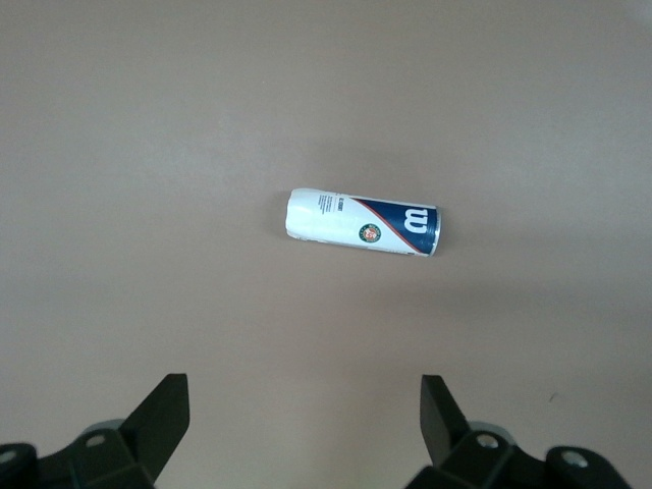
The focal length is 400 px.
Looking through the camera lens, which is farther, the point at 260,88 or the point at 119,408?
the point at 119,408

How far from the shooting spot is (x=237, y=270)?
0.627 meters

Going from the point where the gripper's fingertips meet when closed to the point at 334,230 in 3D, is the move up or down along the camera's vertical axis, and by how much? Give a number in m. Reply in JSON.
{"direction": "up", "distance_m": 0.087}

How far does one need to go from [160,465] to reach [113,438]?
0.027 metres

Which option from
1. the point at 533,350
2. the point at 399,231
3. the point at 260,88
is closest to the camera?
the point at 399,231

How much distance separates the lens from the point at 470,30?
56.6cm

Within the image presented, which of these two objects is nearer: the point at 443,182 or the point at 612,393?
the point at 443,182

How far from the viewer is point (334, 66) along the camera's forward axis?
57.8 cm

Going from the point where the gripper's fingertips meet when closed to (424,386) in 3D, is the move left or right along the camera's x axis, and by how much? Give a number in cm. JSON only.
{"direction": "right", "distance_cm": 4.8}

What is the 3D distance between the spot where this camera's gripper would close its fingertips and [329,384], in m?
0.513

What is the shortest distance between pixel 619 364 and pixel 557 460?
2.265 feet

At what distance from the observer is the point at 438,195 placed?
0.602 meters

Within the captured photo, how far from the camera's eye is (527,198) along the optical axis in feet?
1.962

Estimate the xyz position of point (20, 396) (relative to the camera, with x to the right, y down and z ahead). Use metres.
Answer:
(-0.527, 0.253, 0.669)

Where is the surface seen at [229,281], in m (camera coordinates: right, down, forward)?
(-0.159, 0.052, 0.630)

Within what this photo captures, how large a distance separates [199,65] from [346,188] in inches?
11.25

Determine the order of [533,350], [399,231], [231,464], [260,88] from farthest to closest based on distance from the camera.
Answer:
[231,464], [533,350], [260,88], [399,231]

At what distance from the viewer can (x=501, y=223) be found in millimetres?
605

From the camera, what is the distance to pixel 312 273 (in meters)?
0.624

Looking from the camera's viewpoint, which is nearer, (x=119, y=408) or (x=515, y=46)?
(x=515, y=46)

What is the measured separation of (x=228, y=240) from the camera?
24.42 inches

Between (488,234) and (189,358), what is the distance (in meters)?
0.519

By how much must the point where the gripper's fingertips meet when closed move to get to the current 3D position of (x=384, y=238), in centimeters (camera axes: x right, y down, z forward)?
(8.6, -7.6, 37.8)

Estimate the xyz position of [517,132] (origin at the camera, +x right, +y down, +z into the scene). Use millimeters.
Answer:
(280, -173, 585)

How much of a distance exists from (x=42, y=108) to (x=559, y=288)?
2.782 ft

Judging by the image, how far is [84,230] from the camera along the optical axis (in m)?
0.624

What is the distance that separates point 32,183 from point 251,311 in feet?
1.306
